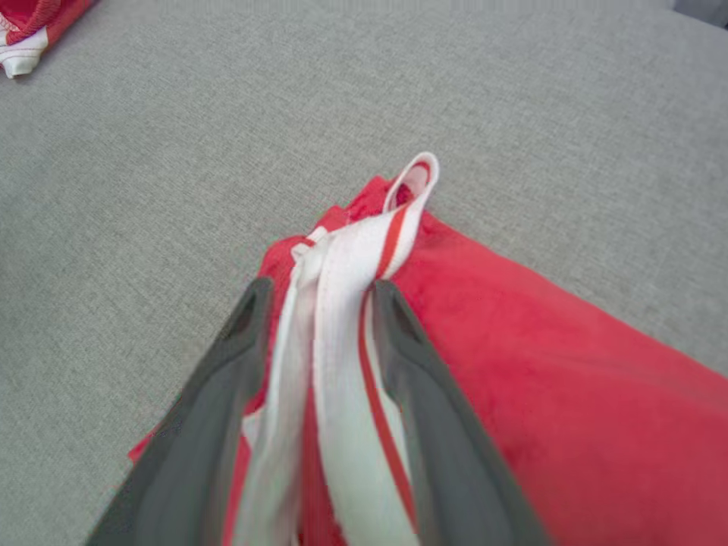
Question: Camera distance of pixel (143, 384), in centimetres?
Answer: Close to 15.6cm.

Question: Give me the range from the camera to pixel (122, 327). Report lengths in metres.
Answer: The depth is 0.165m.

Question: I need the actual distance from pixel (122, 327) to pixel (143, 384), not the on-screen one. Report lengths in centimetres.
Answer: Somewhere around 3.0cm.

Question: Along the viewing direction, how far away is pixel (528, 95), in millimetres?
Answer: 194mm from the camera.

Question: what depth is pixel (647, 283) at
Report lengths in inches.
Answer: Somewhere near 6.1in.

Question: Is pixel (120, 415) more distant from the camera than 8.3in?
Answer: No.

